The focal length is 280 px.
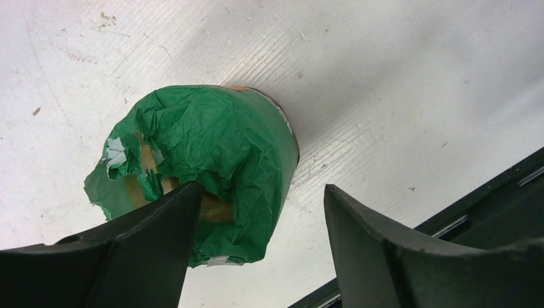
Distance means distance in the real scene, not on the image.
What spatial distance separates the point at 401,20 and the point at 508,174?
179mm

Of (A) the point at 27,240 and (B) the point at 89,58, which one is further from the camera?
(A) the point at 27,240

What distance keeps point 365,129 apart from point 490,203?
0.479 ft

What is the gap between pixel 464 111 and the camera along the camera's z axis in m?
0.25

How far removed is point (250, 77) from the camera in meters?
0.26

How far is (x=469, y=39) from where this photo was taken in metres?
0.23

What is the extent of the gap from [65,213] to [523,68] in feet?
1.58

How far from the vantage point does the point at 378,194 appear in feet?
0.91

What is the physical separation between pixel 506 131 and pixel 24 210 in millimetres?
515

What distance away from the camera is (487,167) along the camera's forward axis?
26.0cm

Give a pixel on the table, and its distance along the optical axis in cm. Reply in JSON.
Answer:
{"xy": [417, 77], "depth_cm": 24.4}

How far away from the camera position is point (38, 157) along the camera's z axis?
30.1 cm

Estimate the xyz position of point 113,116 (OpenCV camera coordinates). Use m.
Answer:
(-0.160, -0.042, 0.280)

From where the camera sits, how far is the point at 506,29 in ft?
0.75

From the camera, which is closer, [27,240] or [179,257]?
[179,257]

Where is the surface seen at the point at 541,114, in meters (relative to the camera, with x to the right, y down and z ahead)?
(0.240, -0.038, 0.243)

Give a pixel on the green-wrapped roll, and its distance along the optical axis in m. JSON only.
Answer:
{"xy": [219, 154], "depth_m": 0.142}

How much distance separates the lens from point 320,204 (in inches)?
11.27

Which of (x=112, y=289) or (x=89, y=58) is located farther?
(x=89, y=58)
